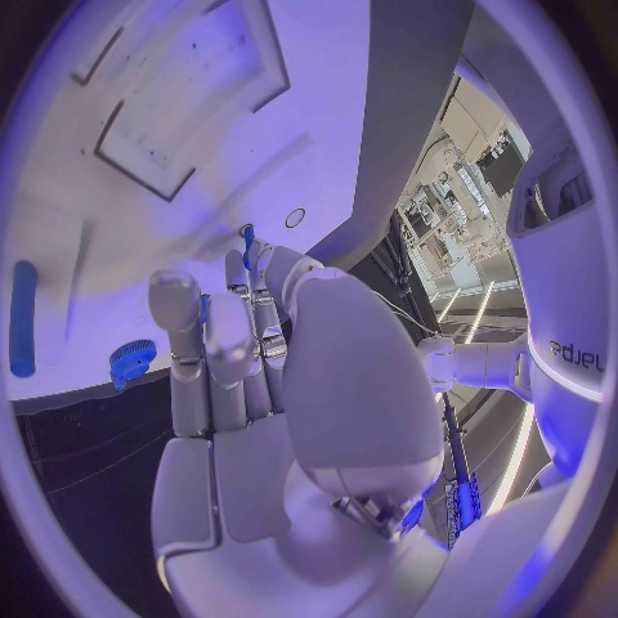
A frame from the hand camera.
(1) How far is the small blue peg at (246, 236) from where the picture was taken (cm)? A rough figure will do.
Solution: It's about 13 cm away.
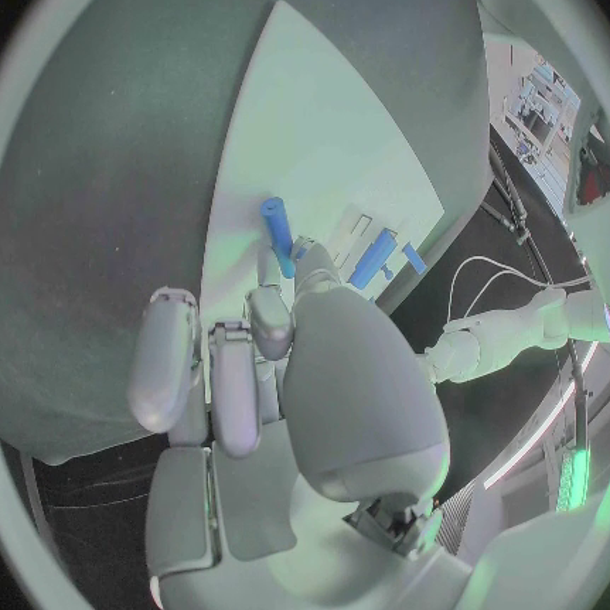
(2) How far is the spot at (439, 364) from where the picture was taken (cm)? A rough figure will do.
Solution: It's about 33 cm away.
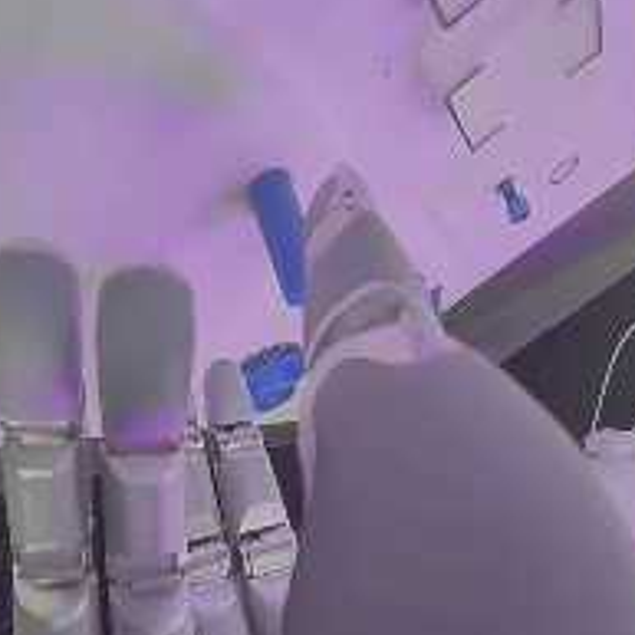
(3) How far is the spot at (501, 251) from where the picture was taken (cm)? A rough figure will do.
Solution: It's about 34 cm away.
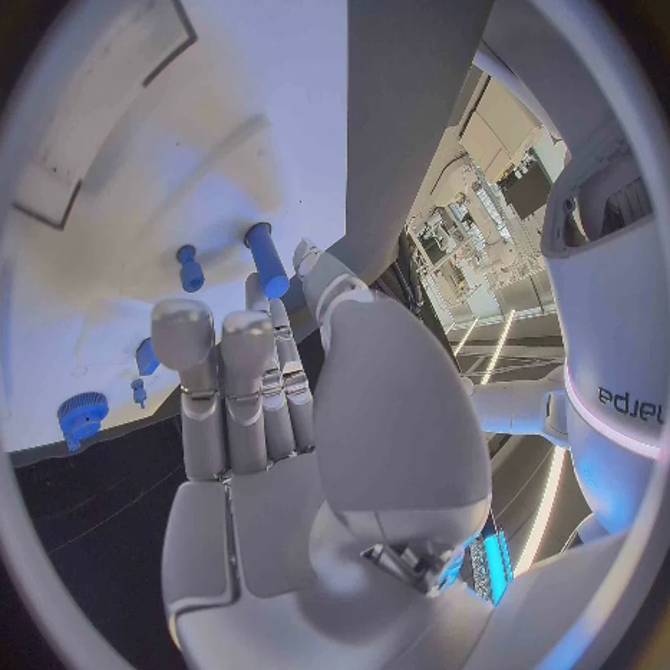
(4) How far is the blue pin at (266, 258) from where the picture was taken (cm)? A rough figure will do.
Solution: It's about 12 cm away.
